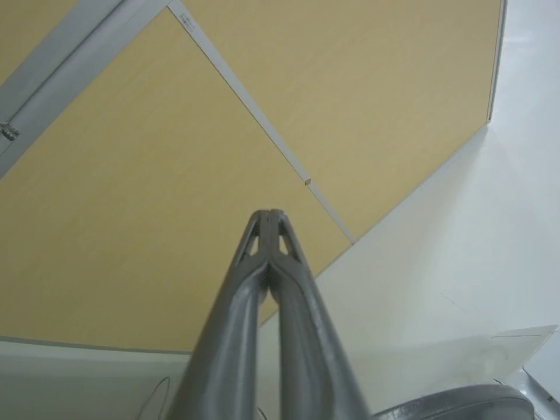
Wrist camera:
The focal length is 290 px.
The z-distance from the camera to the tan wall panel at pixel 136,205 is fifty-two centimetres.
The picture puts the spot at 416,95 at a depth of seventy-six centimetres.
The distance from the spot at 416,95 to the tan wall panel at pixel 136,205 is seventy-four centimetres.
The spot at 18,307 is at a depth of fifty-four centimetres.
